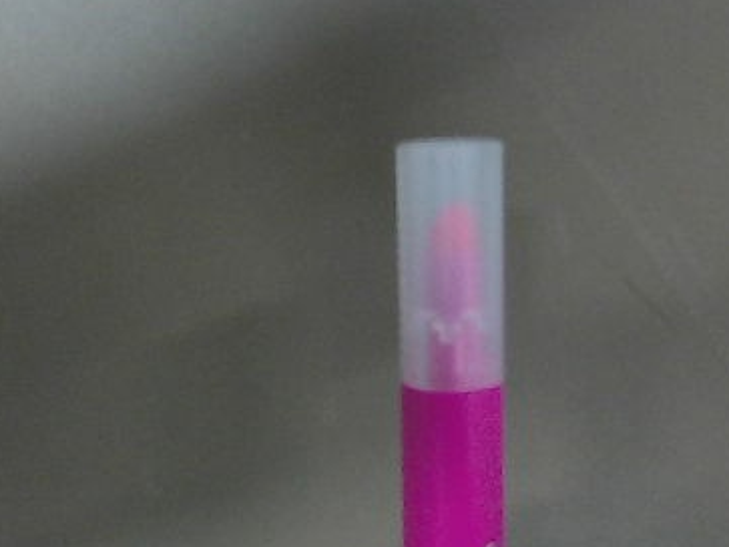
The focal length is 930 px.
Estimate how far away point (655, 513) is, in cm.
21.4
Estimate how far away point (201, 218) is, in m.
0.20
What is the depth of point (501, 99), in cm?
19.5
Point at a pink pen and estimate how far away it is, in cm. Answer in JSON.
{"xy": [448, 177], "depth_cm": 13.9}
